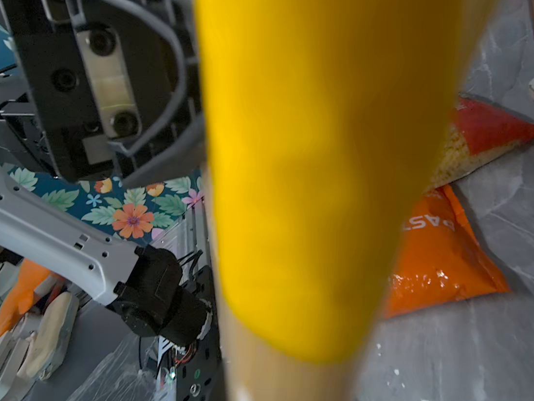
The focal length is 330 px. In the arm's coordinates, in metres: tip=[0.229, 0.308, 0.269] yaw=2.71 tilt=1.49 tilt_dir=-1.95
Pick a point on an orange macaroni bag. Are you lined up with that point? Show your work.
Orange macaroni bag: at (446, 270)
Going straight down, the gripper lands: below the picture
Error right in the picture: about 0.047 m
Error up in the picture: about 0.144 m
Picture right, in the arm's axes = (cos(yaw), sin(yaw)) = (cos(2.71), sin(2.71)) = (-0.908, 0.418)
Picture up, in the arm's axes = (-sin(yaw), cos(yaw)) = (-0.418, -0.908)
Move = error right * picture right + error up * picture up = 0.047 * (-0.908, 0.418) + 0.144 * (-0.418, -0.908) = (-0.103, -0.111) m
Target = tip + move = (0.229, 0.308) + (-0.103, -0.111) = (0.126, 0.197) m
Length of the move = sqrt((-0.103)^2 + (-0.111)^2) = 0.151 m
Lined up (within 0.02 m)? 0.151 >= 0.02, so no
